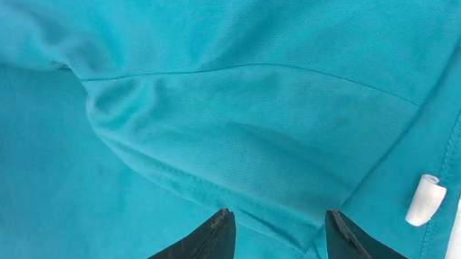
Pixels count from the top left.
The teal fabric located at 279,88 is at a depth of 188 millimeters.
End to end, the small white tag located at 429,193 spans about 27 millimeters.
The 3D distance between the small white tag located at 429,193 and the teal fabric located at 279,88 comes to 95 millimeters.
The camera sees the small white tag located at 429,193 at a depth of 180 millimeters.
